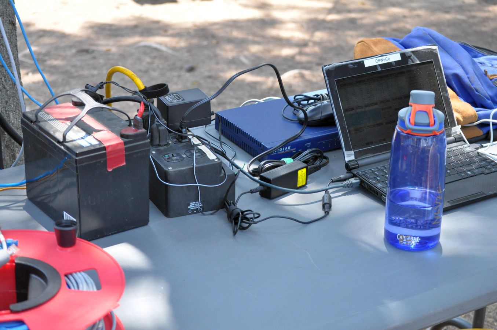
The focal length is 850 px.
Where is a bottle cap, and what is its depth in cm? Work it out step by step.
Position in the image: (421, 115)
Edge pixels: (418, 90), (423, 135)
Span in the image = √((423 - 418)² + (135 - 90)²) = 45 px
Actual span ≈ 7.0 cm
Distance = focal length · actual span / span in the image = 850 · 7.0 / 45 = 132.2 cm
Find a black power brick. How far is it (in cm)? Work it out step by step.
Position in the image: (183, 175)
Edge pixels: (150, 164), (234, 195)
Span in the image = √((234 - 150)² + (195 - 164)²) = 90 px
Actual span ≈ 15.0 cm
Distance = focal length · actual span / span in the image = 850 · 15.0 / 90 = 141.7 cm
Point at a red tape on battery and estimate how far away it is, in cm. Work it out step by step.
Position in the image: (100, 135)
Edge pixels: (53, 105), (125, 159)
Span in the image = √((125 - 53)² + (159 - 105)²) = 90 px
Actual span ≈ 14.1 cm
Distance = focal length · actual span / span in the image = 850 · 14.1 / 90 = 133.2 cm
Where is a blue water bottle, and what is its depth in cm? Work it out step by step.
Position in the image: (416, 175)
Edge pixels: (410, 250), (423, 90)
Span in the image = √((423 - 410)² + (250 - 90)²) = 161 px
Actual span ≈ 25.3 cm
Distance = focal length · actual span / span in the image = 850 · 25.3 / 161 = 133.6 cm
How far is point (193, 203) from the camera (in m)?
1.44
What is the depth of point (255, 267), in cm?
130.6
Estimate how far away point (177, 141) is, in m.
1.49
